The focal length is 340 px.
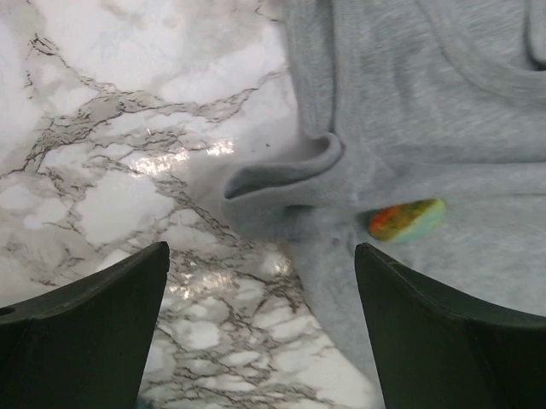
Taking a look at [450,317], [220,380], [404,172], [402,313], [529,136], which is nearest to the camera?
[450,317]

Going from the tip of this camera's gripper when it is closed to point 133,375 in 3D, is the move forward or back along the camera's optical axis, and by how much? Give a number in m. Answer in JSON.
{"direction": "back", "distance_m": 0.037}

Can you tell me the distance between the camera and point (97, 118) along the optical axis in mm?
188

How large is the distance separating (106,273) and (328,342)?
0.169 m

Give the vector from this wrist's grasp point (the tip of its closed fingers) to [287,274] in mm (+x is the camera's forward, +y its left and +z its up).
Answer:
(67, -15, -24)

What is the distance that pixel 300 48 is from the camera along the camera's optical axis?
0.185 m

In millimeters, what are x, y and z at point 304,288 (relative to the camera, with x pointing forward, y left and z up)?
(219, -19, -52)

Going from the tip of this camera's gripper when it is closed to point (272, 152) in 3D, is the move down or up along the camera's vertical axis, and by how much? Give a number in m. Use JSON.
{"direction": "up", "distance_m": 0.052}

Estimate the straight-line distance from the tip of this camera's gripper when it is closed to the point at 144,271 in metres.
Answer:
0.050

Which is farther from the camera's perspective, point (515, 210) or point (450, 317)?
point (515, 210)

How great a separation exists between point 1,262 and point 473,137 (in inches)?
11.83

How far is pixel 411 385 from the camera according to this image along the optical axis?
3.52 inches

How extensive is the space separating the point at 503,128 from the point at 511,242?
76 mm

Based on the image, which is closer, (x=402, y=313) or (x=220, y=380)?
(x=402, y=313)

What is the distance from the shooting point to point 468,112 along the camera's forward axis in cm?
19.9

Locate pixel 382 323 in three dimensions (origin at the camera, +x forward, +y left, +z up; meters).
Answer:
(0.113, -0.036, -0.039)

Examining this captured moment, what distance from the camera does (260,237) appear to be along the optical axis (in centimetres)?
19.2

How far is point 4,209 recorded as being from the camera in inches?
7.72

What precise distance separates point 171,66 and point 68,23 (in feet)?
0.187

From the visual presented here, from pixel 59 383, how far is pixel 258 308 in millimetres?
152

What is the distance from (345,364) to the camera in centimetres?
23.4

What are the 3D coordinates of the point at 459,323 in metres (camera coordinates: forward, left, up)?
(0.066, -0.037, -0.023)

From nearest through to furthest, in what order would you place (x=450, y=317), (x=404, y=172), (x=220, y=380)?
(x=450, y=317)
(x=404, y=172)
(x=220, y=380)

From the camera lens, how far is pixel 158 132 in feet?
0.629

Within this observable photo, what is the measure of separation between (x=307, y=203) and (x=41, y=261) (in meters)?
0.168

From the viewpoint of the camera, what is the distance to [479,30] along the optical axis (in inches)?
7.44

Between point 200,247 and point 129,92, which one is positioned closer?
point 129,92
